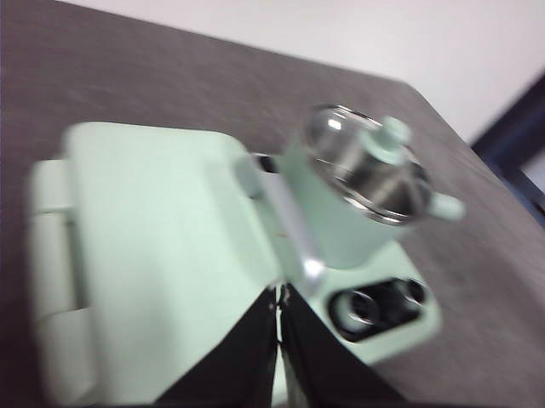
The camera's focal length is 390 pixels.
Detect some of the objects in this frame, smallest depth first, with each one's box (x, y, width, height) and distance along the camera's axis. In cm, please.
mint green toy stove: [30, 122, 410, 283]; 27.9 cm
mint green toy pot: [280, 106, 185, 163]; 35.4 cm

